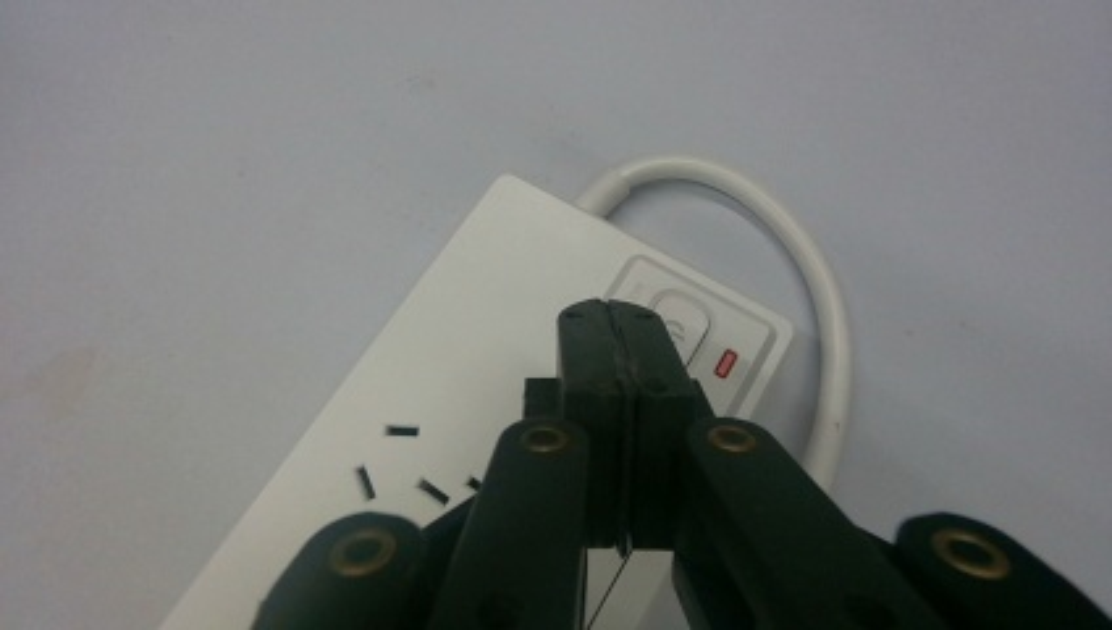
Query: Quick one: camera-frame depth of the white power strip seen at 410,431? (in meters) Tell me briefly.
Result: Somewhere near 0.131 m.
